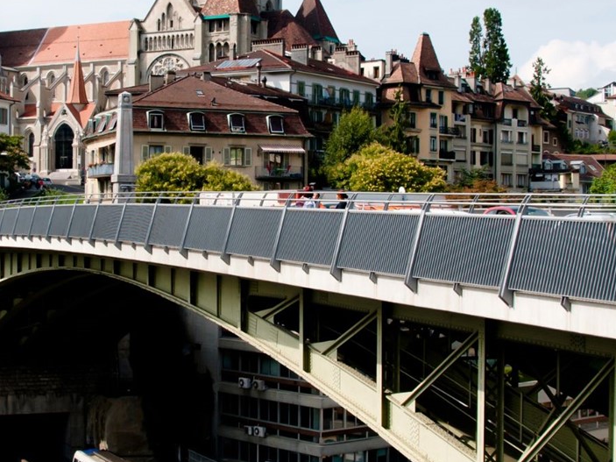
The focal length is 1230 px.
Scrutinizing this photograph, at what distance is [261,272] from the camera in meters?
20.2

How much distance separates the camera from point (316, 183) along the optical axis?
75490 millimetres

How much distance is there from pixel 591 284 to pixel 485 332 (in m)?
2.34

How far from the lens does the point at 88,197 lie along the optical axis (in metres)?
33.0

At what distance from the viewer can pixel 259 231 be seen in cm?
2045

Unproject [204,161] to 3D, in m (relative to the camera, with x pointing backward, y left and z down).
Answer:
(-69.23, 5.86, -3.92)

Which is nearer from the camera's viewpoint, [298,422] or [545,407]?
[545,407]

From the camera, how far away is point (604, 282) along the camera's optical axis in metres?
12.8

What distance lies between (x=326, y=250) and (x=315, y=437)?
31.3 metres

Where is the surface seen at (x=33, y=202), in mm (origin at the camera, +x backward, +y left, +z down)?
(-34875, 7869, -796)

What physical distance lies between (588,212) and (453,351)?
8.97 ft

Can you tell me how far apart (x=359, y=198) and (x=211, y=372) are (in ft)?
100

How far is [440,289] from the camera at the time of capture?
50.8ft

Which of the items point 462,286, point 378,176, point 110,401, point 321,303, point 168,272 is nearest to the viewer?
point 462,286

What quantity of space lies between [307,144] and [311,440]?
30.4m

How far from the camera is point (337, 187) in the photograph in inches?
2707

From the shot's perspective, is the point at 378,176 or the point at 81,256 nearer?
the point at 81,256

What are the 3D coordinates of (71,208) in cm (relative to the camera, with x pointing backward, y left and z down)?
(-3031, 589, -56)

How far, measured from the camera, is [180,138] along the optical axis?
6858 centimetres

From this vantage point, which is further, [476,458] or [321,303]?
[321,303]

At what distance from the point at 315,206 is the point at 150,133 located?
154 feet

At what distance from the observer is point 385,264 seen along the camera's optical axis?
16.7 metres

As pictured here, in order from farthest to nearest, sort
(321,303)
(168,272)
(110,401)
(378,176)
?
(378,176) → (110,401) → (168,272) → (321,303)
